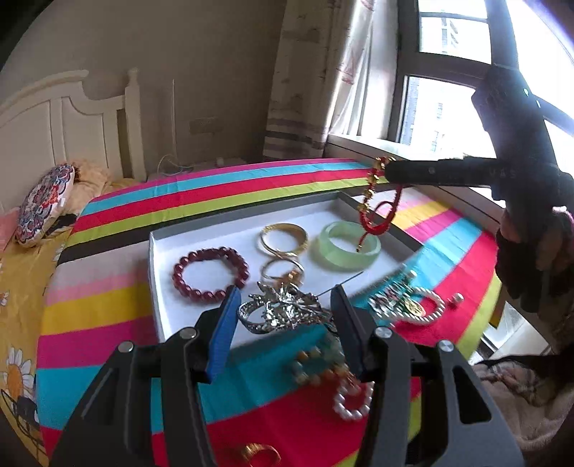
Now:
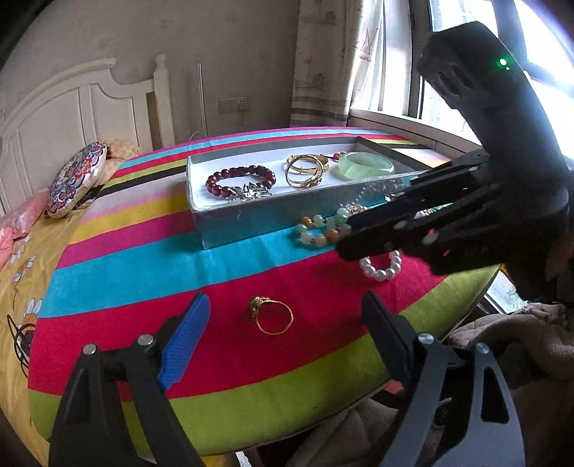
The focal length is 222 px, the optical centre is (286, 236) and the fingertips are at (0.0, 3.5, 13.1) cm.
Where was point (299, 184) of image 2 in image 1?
[275, 280]
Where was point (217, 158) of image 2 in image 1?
[184, 232]
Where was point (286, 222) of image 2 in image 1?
[264, 350]
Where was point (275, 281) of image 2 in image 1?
[258, 423]
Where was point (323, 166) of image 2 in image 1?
[301, 246]
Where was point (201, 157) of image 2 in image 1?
[165, 230]
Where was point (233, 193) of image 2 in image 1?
[203, 298]
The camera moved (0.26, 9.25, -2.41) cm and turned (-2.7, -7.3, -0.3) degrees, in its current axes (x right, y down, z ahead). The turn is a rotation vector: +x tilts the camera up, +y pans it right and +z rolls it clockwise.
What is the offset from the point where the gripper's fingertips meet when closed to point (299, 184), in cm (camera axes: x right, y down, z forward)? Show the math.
Match in image 1: (275, 280)
Lens distortion: small
Without the rotation = (275, 280) rotated by (2.7, 7.3, 0.3) degrees = (303, 269)
Disparity in y = 269 - 184 = 85 px
Pixels from centre = 269 - 236 = 33 px
Depth = (focal length · move down - pixels from centre · move ahead) / disparity = (222 · 9.25 - 33 · (-2.41)) / 85 = (2053.5 - (-79.53)) / 85 = 2133.03 / 85 = 25.1 cm
Right of the camera ≈ 1.5 cm
Down from the camera ≈ -6.1 cm
From the fingertips = (right, down, depth) - fingertips = (1.5, -6.1, 25.1) - (0.0, 3.5, 13.1) = (1.5, -9.6, 12.0) cm
Is that point where the fingertips would close? no
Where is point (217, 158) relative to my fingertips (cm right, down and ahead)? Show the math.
Match in image 1: (184, 232)
Lens distortion: too large to triangulate
Estimated depth ≈ 29.0 cm
Right of the camera ≈ -9.6 cm
Down from the camera ≈ -11.1 cm
From the fingertips = (right, down, depth) - fingertips = (-9.6, -11.1, 29.0) - (0.0, 3.5, 13.1) = (-9.6, -14.6, 15.9) cm
Is that point where the fingertips would close? no
